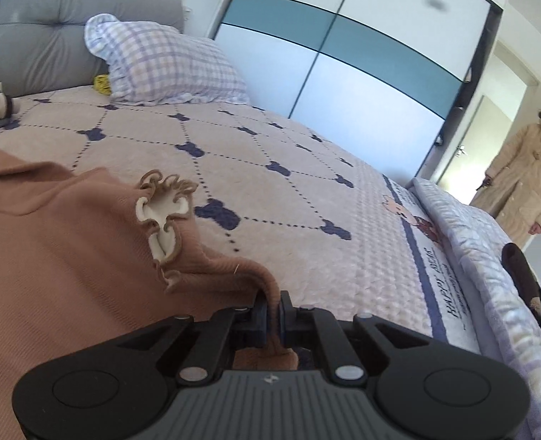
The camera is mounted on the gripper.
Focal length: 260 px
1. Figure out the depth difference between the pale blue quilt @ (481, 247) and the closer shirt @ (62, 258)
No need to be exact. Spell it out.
twelve inches
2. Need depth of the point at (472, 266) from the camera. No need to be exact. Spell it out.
fifteen inches
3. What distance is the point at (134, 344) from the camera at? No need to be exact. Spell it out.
three inches
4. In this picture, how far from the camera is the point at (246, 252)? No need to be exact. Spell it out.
twelve inches
